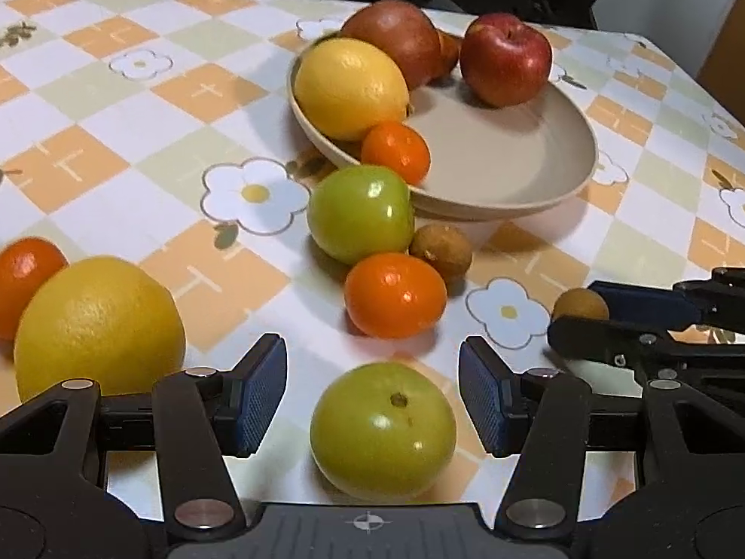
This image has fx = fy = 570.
- Please work out how wide the red apple at (504,53) is. In centimeters, please. Number only.
= 6.2
- Tell me how far it is between the red apple at (504,53) and the lemon at (102,322). In centimeters, please. Number only.
= 28.8
- The green apple at (383,428) — depth? In centimeters, please. Number only.
= 15.8
- What's the camera's distance to the lemon at (102,322)? In centimeters, please. Number only.
= 15.5
- I want to know how far the red apple at (504,53) is from the camera. In centimeters, please. Number only.
= 34.6
